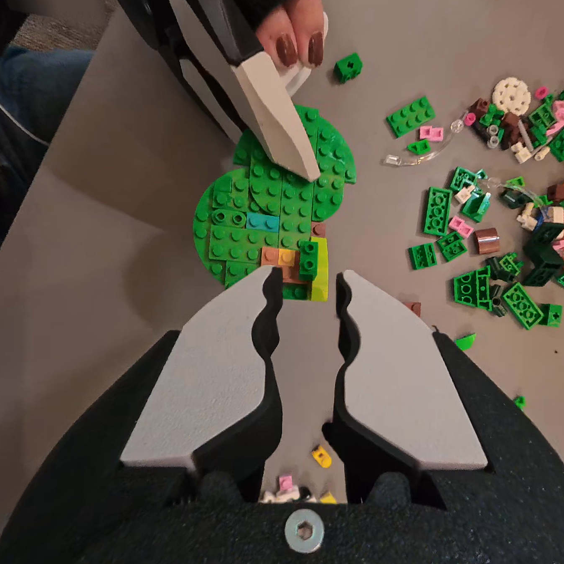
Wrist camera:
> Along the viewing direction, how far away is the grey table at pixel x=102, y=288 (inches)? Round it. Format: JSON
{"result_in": 9}
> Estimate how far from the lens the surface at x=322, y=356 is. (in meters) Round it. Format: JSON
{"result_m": 0.22}
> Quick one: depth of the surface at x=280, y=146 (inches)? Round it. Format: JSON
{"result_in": 6}
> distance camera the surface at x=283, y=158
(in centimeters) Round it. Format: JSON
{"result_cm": 16}
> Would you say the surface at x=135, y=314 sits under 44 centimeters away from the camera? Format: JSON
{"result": true}
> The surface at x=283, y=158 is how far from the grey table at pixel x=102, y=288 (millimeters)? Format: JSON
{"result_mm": 139}
